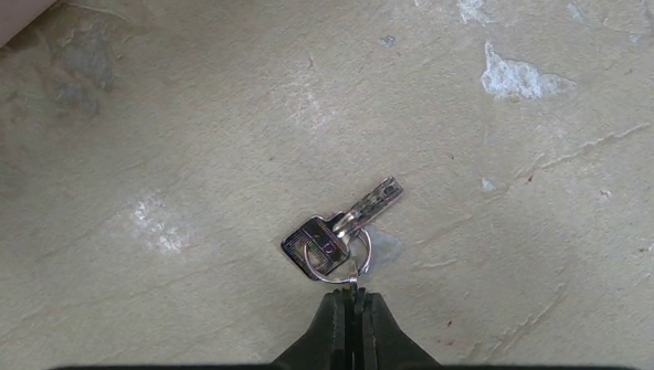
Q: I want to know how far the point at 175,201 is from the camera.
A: 15.8 centimetres
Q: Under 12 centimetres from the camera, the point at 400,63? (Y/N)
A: N
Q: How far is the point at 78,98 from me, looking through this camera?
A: 16.0 centimetres
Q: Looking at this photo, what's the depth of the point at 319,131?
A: 15.4 centimetres
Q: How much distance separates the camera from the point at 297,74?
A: 15.5 centimetres
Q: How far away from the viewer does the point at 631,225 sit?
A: 14.6 centimetres
